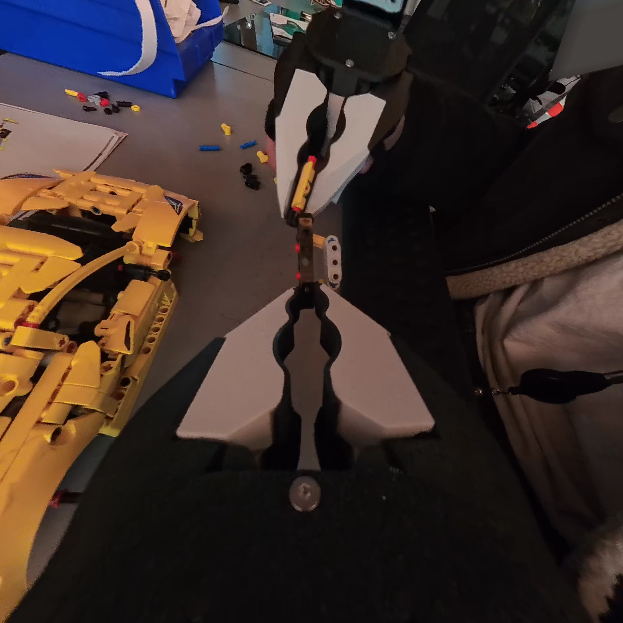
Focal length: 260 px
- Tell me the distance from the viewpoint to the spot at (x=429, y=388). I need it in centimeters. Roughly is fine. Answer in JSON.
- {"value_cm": 8}
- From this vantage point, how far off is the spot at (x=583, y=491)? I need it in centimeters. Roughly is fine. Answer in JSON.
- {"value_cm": 19}
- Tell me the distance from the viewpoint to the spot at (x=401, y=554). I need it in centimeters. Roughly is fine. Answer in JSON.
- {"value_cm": 4}
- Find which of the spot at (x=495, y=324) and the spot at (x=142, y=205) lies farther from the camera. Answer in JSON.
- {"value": "spot at (x=495, y=324)"}
